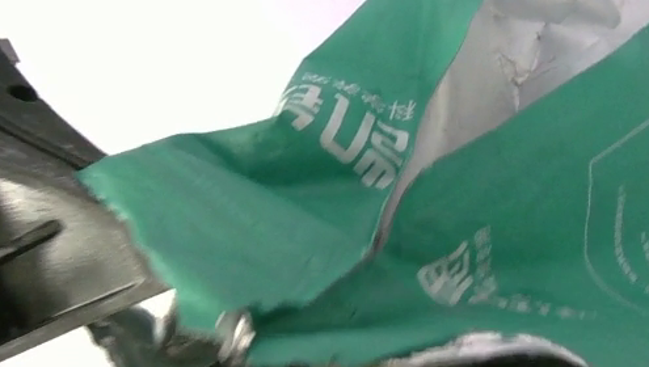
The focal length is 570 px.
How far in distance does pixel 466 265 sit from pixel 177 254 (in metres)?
0.055

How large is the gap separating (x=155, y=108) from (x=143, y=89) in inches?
0.91

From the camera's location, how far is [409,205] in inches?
4.47

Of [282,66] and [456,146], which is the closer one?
[456,146]

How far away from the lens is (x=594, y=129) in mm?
128

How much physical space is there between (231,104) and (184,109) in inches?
2.19

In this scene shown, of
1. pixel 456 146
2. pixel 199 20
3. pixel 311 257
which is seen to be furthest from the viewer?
pixel 199 20

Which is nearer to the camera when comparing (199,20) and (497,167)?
(497,167)

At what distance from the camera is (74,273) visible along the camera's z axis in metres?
0.137

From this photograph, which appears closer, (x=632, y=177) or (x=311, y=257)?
(x=311, y=257)

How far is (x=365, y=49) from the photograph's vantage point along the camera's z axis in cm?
13.9

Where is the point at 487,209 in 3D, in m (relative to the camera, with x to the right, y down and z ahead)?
(0.034, 0.005, 0.116)

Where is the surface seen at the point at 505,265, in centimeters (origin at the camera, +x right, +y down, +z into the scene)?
(3.8, 1.7, 11.4)

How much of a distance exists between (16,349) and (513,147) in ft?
0.425

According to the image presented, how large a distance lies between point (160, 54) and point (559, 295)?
601 millimetres

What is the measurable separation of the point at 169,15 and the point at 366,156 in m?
0.560

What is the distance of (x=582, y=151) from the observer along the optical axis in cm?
12.5

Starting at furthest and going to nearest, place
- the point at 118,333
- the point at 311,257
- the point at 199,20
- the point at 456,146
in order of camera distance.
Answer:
the point at 199,20, the point at 118,333, the point at 456,146, the point at 311,257

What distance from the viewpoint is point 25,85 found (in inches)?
6.79

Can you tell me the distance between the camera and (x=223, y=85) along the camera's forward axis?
0.645 metres

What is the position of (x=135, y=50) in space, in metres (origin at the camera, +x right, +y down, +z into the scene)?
(-0.205, -0.144, 0.648)

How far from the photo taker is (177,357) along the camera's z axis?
145 millimetres

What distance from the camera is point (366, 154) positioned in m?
0.123
